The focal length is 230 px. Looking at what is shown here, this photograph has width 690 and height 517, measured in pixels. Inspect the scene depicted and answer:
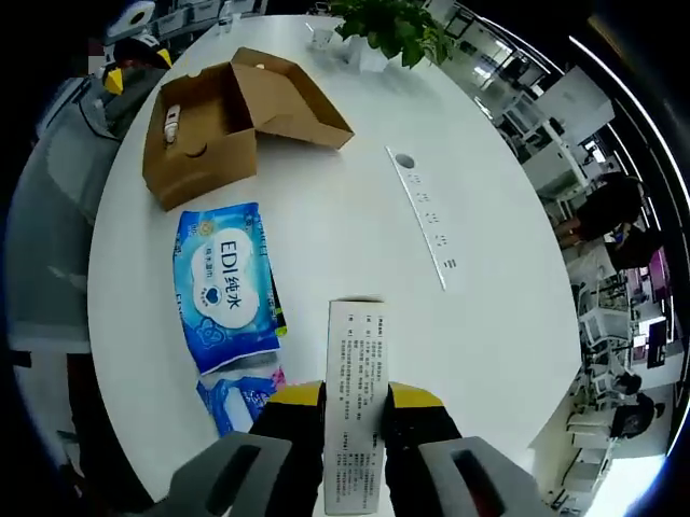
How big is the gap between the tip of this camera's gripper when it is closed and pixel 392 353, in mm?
168

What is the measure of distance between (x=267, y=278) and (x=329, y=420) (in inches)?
7.00

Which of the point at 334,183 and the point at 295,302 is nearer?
the point at 295,302

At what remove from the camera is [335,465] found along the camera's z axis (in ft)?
0.25

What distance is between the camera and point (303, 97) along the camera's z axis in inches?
13.50

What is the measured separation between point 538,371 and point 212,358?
0.62 meters

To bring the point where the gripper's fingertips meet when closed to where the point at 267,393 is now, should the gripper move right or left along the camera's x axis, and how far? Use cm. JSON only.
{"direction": "left", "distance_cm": 9.2}

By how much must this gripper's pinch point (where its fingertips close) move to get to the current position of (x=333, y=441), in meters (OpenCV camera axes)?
(-0.021, 0.017, -0.046)

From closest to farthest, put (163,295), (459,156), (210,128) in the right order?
(163,295) < (210,128) < (459,156)

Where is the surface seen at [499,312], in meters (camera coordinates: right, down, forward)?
(0.273, 0.069, 0.366)

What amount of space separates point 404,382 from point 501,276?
0.29 metres

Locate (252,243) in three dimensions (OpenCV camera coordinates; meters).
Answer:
(-0.114, -0.036, 0.233)

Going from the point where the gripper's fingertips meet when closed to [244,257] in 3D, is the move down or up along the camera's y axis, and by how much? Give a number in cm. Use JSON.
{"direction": "up", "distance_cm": 7.6}

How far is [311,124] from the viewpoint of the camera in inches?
9.64

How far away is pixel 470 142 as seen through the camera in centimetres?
51.5

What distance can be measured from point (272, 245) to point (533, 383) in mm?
592

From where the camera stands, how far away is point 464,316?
0.34m

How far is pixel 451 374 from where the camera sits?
303mm

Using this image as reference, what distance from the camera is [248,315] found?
21.5cm

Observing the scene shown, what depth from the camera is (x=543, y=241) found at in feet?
1.68

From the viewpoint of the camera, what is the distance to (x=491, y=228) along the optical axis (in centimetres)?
42.1

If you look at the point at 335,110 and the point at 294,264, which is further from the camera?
the point at 335,110

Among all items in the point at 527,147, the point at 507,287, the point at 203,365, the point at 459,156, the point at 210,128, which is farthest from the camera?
the point at 527,147

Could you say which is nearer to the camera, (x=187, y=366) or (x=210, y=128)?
(x=187, y=366)

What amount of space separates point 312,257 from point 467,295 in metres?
0.26

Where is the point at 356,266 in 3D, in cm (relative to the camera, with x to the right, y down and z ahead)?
(0.1, -1.3, 30.2)

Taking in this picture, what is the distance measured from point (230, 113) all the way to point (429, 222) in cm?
43.4
